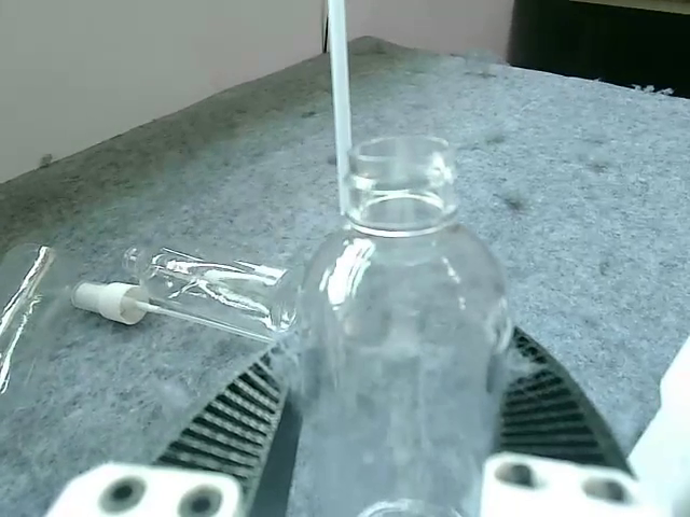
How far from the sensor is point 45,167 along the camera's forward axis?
43.5cm

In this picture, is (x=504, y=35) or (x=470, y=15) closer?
(x=470, y=15)

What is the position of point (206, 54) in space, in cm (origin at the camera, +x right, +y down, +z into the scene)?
(-15.0, -22.2, 53.2)

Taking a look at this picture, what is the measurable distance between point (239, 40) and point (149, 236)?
12.31 inches

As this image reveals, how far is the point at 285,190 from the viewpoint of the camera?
0.40m

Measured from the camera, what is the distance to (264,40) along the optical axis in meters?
0.59

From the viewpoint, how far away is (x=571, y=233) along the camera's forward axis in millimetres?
338

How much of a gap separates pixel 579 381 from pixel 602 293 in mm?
73

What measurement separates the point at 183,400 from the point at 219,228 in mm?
147

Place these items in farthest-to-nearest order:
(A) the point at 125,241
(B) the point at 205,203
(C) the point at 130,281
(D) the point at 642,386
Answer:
(B) the point at 205,203, (A) the point at 125,241, (C) the point at 130,281, (D) the point at 642,386

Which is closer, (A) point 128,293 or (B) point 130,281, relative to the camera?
(A) point 128,293

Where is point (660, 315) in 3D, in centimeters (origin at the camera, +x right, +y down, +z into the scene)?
(17.8, 3.2, 27.5)

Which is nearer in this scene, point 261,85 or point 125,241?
point 125,241

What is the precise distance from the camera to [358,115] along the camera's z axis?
19.93 inches

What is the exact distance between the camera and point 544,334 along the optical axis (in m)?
0.27

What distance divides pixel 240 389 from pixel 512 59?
124.5 cm

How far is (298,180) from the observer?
40.8 centimetres

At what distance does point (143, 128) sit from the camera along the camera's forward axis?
0.49 metres

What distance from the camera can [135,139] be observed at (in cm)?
47.1

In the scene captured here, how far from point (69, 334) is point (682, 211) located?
1.369 ft

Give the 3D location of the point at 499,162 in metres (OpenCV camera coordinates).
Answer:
(0.134, -0.083, 0.419)

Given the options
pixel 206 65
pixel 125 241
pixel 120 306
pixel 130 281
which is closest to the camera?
pixel 120 306

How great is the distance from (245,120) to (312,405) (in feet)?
1.44
